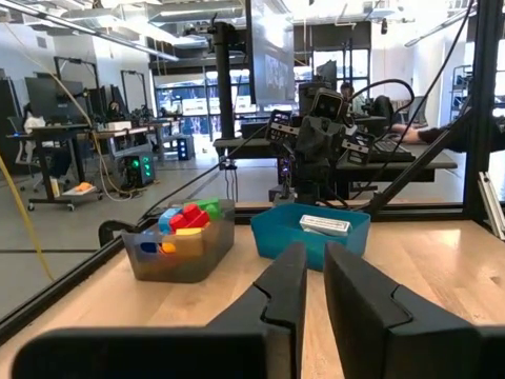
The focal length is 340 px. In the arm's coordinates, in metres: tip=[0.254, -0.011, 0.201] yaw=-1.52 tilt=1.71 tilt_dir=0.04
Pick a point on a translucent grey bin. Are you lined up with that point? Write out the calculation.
Translucent grey bin: pixel (186, 266)
Where the gripper would land if lowered straight down: below the picture
Gap right in the picture ≈ -0.158 m
Gap up in the picture ≈ 0.378 m
Picture right, in the arm's axes = (cos(yaw), sin(yaw)) = (cos(-1.52), sin(-1.52)) = (0.051, -0.999)
Picture up, in the arm's axes = (-sin(yaw), cos(yaw)) = (0.999, 0.051)
Move = gap right · picture right + gap up · picture up = -0.158 · (0.051, -0.999) + 0.378 · (0.999, 0.051) = (0.370, 0.177) m
Target = tip + move = (0.254, -0.011) + (0.370, 0.177) = (0.624, 0.166) m
Length of the move = √(0.370² + 0.177²) = 0.410 m
Lined up (within 0.02 m)? 0.410 ≥ 0.02, so no
